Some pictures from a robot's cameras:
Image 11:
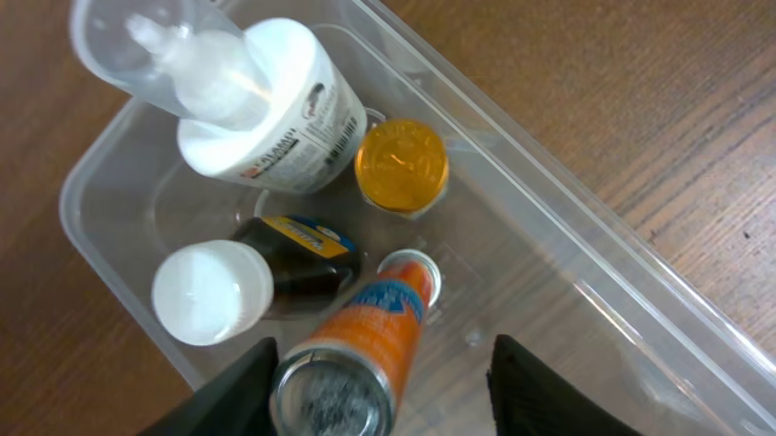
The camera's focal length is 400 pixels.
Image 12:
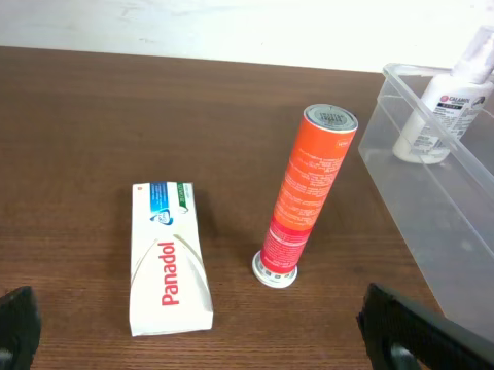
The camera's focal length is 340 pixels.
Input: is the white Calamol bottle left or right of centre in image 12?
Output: right
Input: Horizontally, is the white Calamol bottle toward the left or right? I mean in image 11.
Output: left
